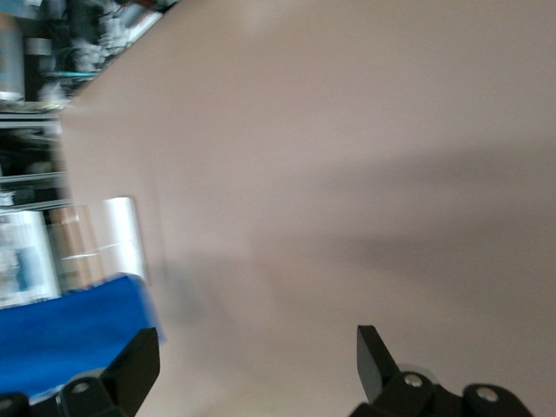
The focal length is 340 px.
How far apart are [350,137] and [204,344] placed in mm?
482

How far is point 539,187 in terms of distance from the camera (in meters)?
0.233

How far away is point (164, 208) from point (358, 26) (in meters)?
0.479

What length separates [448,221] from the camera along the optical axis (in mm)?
283

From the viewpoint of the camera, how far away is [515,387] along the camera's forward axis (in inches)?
10.24

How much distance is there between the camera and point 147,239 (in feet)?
2.369

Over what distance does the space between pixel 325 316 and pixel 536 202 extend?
0.813 ft

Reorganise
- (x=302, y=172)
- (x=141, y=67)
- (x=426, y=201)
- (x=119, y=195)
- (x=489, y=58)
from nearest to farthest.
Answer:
(x=489, y=58), (x=426, y=201), (x=302, y=172), (x=141, y=67), (x=119, y=195)

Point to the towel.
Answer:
[61, 334]

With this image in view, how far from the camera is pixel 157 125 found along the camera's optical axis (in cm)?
60.0

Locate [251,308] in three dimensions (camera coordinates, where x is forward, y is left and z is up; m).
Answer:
(0.505, 0.043, -0.149)

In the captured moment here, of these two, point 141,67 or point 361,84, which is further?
point 141,67

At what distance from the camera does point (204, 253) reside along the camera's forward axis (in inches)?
22.44

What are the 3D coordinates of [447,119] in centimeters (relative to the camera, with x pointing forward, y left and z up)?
(27.0, -13.5, 7.3)

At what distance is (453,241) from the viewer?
28.3 cm

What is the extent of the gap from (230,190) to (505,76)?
0.354m

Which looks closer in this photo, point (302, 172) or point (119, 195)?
point (302, 172)

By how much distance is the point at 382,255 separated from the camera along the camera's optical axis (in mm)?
335
